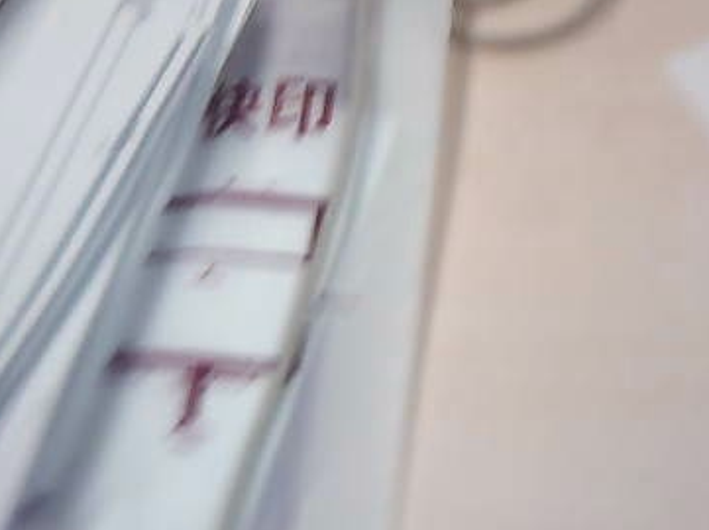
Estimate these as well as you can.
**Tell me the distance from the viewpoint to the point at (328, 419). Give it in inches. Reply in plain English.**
Looking through the camera, the point at (328, 419) is about 16.9in away.

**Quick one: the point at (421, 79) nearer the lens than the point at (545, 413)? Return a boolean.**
false

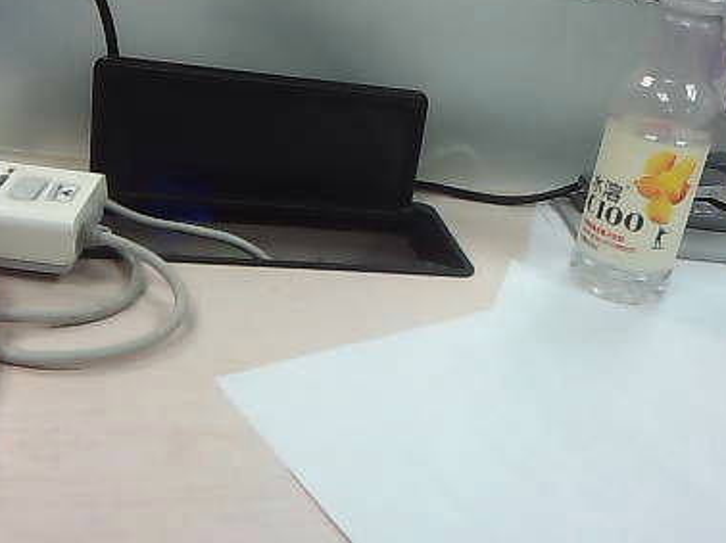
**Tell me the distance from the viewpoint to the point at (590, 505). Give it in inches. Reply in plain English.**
Looking through the camera, the point at (590, 505) is about 15.3in away.

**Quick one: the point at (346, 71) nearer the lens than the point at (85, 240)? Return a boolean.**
false

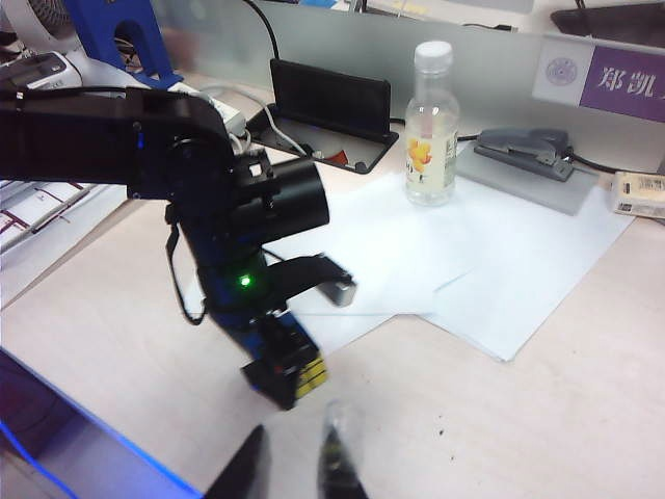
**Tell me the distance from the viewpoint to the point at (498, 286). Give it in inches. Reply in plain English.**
Looking through the camera, the point at (498, 286) is about 21.7in away.

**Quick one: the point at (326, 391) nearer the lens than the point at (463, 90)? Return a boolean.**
true

